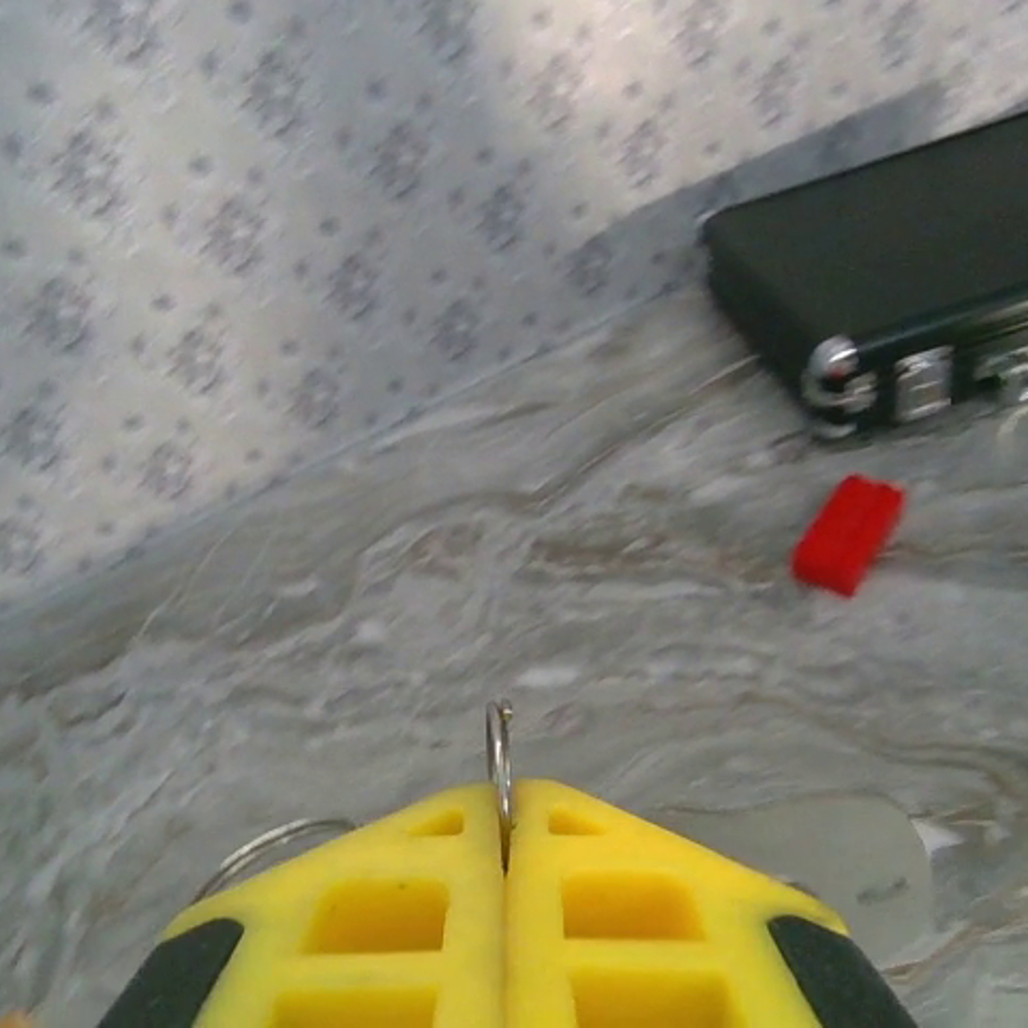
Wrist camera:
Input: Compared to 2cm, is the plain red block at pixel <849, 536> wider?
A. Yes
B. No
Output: A.
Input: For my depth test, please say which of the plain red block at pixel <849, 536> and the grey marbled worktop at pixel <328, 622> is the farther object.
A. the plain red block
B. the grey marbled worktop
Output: B.
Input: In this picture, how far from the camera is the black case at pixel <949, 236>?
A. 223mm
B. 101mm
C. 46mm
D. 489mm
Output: D.
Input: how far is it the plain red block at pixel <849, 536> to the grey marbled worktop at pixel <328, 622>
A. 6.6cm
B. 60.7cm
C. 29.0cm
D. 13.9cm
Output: C.
